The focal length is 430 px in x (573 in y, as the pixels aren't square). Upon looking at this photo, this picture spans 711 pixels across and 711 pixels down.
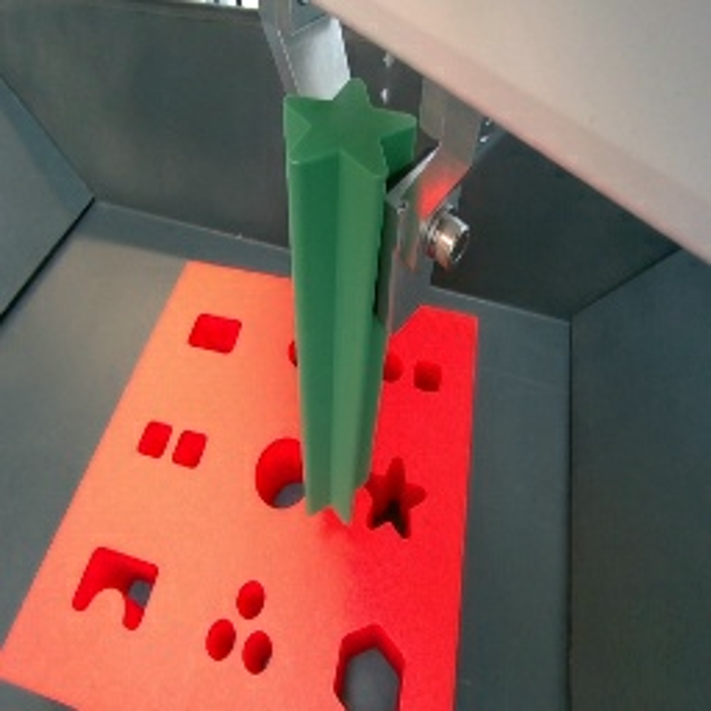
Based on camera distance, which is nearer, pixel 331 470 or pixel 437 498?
pixel 331 470

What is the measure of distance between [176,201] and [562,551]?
410 mm

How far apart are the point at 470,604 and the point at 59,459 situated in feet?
1.009

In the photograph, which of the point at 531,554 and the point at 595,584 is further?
the point at 531,554

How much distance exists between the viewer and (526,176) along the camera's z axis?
0.325 m

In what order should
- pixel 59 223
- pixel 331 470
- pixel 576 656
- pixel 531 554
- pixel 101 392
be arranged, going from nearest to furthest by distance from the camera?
pixel 331 470 → pixel 576 656 → pixel 531 554 → pixel 101 392 → pixel 59 223

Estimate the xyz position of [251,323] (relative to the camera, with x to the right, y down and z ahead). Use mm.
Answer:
(-70, -17, 316)

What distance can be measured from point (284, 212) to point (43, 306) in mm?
235

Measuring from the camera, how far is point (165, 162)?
1.379 ft

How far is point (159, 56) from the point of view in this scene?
1.223 ft

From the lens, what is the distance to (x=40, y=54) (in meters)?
0.409

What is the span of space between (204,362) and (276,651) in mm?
151

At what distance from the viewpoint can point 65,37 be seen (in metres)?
0.392

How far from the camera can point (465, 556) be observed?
0.284m

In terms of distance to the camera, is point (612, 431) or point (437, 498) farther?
point (612, 431)

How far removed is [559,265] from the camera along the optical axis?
1.137 ft

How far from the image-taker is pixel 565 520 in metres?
0.292

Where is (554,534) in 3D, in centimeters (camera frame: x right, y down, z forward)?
(13.8, 9.0, 28.8)

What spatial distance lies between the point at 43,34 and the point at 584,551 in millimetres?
549

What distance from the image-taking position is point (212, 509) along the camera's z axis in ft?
0.831

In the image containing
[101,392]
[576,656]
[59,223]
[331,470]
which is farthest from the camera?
[59,223]

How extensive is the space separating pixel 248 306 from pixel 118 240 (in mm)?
205

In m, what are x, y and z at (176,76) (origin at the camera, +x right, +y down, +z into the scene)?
(-0.150, -0.184, 0.377)
